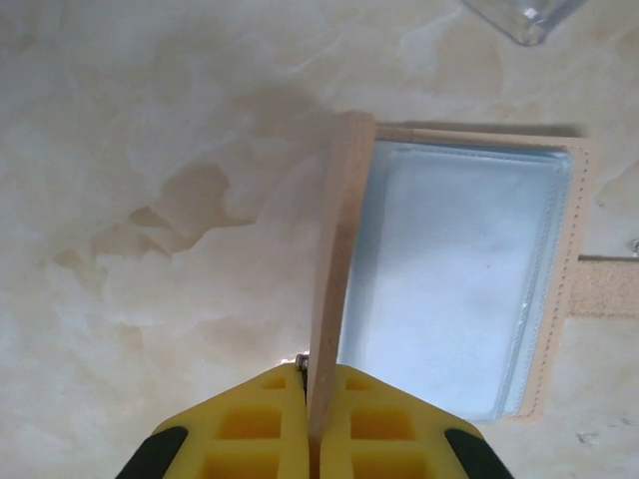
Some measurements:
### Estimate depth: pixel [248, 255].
14 cm

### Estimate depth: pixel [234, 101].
13 cm

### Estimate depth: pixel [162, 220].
14 cm

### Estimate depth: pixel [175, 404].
16 cm

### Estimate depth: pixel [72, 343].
16 cm

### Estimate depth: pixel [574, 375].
15 cm

